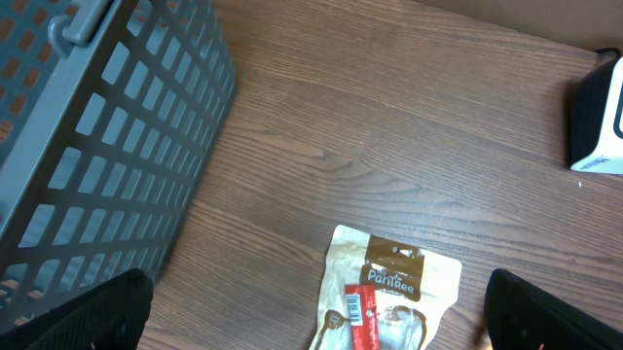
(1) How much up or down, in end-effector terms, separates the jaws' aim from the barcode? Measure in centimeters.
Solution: down 21.1
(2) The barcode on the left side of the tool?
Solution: no
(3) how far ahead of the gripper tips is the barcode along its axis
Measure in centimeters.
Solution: 18.7
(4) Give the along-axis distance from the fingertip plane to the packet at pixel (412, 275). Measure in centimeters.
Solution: 21.0
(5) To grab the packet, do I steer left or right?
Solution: right
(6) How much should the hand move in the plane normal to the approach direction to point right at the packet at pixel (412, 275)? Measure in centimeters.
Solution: right 11.7 and down 19.6
